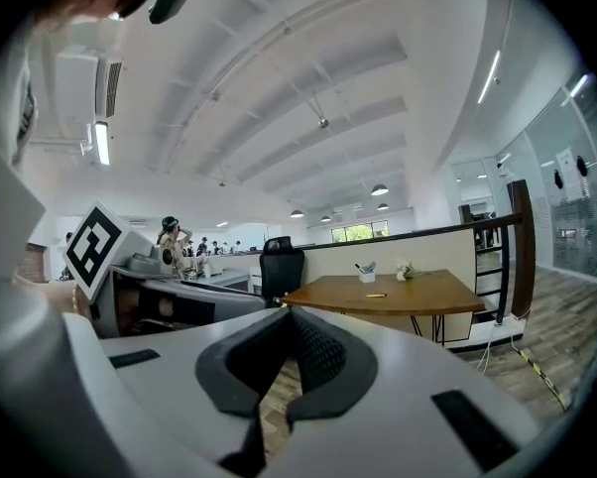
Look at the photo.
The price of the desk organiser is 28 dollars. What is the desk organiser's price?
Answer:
The desk organiser's price is 28 dollars.
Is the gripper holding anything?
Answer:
No, the gripper does not appear to be holding anything.
How far are the table at 424,300 and point 361,224 from each other, in m?
Answer:
Around 6.13 m.
How far is point 282,112 from me, looking through this camera, in m?
Answer:
Around 2.31 m.
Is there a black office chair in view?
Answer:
Yes, a black office chair is in view.
From the camera, how far is point 194,181, in m?
Answer:
Around 3.95 m.
The table at 424,300 — depth, in m?
Answer:
Around 0.52 m.
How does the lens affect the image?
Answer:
The wide-angle lens curves the scene and leaves dark corners.
